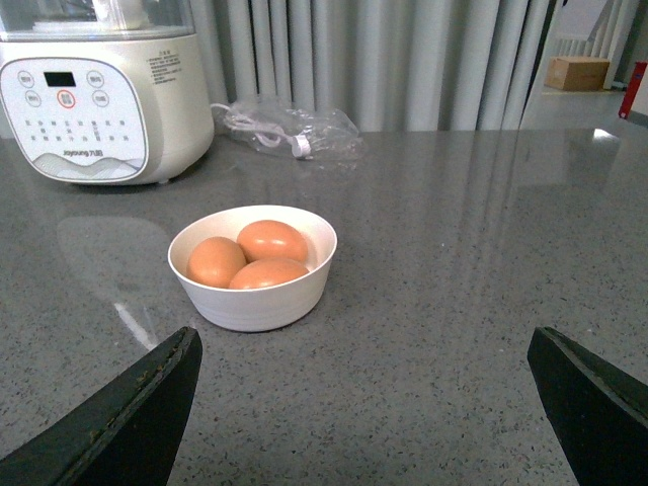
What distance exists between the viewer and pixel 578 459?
0.083 metres

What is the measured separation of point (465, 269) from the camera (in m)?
0.340

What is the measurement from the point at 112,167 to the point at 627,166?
0.664 m

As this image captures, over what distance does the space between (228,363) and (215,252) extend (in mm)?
79

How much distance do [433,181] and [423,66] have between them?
0.913 feet

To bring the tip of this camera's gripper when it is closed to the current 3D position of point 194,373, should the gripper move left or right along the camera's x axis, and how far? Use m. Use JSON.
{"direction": "left", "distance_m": 0.040}

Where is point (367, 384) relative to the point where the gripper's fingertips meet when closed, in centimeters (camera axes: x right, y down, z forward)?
(1.7, 5.9, 13.9)

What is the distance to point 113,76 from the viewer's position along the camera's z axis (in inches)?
15.90

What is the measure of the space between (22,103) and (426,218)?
1.448ft

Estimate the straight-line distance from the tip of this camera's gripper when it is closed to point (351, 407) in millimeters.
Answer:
142

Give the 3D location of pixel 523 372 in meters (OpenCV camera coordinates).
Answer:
(0.122, 0.076, 0.244)

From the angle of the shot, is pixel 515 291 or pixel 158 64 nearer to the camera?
pixel 515 291

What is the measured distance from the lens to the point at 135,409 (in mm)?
74

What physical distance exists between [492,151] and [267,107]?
357 mm

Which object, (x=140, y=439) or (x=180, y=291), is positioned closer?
(x=140, y=439)

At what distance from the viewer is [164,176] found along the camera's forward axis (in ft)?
1.625

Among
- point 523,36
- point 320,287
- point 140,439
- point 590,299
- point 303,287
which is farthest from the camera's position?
point 523,36

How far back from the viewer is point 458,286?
32.1 centimetres

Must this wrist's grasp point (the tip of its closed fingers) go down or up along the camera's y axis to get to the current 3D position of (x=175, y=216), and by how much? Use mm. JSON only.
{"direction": "up", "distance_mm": 57}

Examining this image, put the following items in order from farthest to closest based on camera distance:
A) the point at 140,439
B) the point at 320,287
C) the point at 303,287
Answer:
the point at 320,287
the point at 303,287
the point at 140,439

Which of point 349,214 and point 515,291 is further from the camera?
point 349,214

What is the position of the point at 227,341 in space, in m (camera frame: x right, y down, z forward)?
(-0.066, 0.063, 0.271)

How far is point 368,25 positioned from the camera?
0.638m

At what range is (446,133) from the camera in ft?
2.277

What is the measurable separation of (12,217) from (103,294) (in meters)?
0.218

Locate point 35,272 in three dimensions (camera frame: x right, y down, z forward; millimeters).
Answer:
(-249, 21, 344)

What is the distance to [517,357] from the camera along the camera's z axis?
25.5 cm
